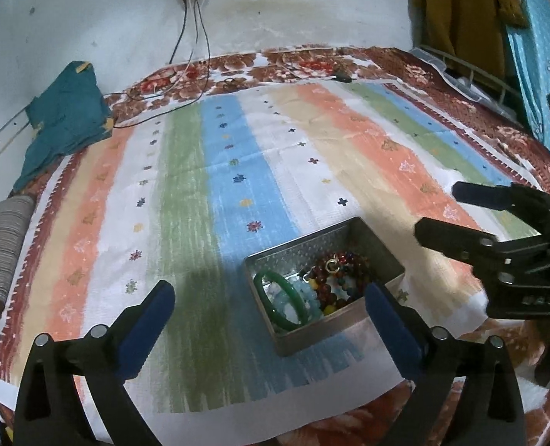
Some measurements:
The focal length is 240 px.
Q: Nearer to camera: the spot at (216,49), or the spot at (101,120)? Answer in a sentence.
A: It looks like the spot at (101,120) is nearer.
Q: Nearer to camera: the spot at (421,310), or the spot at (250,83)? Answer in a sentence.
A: It looks like the spot at (421,310) is nearer.
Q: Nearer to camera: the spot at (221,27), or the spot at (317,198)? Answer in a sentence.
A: It looks like the spot at (317,198) is nearer.
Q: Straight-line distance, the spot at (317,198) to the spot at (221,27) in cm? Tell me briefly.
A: Best guess: 93.5 centimeters.
